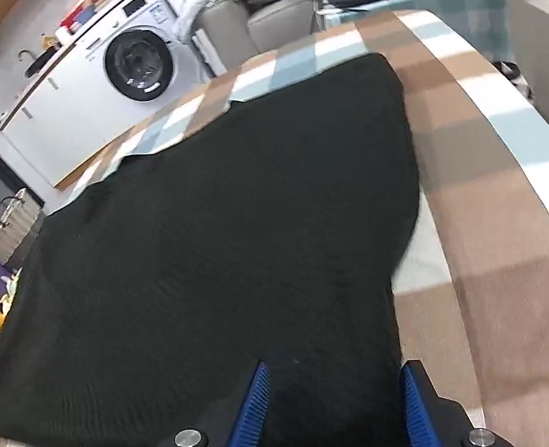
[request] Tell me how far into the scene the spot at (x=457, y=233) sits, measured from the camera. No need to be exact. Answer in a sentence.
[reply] The estimated depth of the spot at (x=457, y=233) from the camera is 17 centimetres.
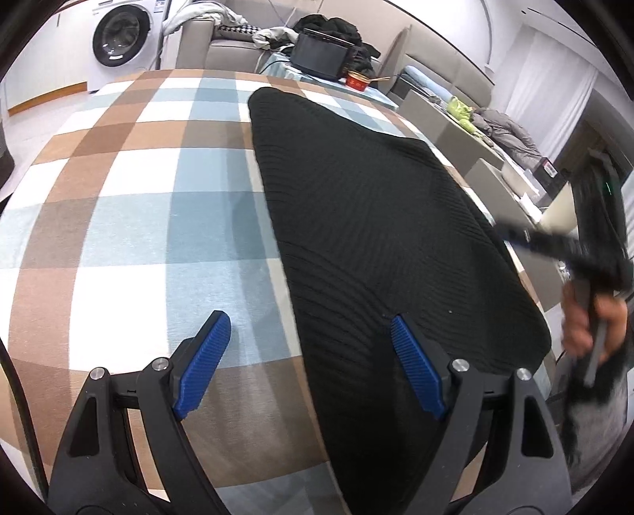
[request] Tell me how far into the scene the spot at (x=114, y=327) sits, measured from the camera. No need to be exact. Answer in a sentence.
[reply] The estimated depth of the spot at (x=114, y=327) from the camera is 11 centimetres.
